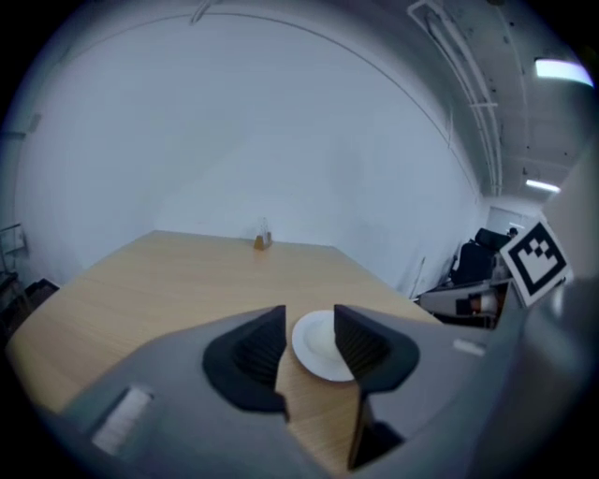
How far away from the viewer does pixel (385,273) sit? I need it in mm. 1086 mm
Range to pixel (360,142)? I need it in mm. 687 mm
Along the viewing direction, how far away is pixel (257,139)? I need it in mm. 533 mm
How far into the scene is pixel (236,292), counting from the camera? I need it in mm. 299 mm
